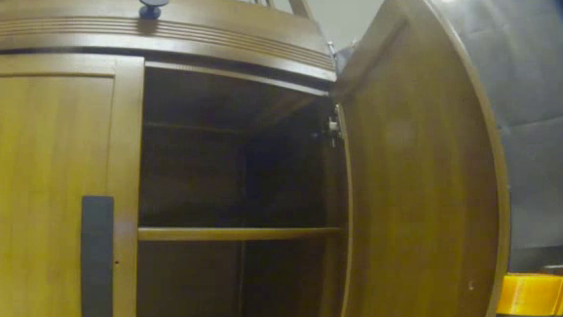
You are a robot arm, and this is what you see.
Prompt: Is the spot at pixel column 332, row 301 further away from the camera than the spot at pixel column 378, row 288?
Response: yes

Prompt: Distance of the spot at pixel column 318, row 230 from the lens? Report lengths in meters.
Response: Its depth is about 0.368m.

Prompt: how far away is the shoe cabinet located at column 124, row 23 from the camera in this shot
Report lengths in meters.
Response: Looks like 0.296m.

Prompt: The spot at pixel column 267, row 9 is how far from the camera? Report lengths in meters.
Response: Close to 0.424m.

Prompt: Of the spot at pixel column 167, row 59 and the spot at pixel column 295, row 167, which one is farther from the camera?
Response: The spot at pixel column 295, row 167 is further away.

